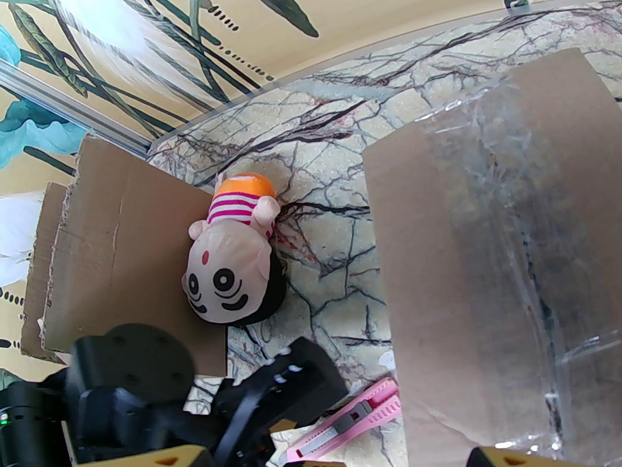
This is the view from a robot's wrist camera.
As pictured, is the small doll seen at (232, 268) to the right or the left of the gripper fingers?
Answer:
left
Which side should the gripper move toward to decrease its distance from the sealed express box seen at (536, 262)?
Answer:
right
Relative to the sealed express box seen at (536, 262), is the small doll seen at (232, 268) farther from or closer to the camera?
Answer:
farther
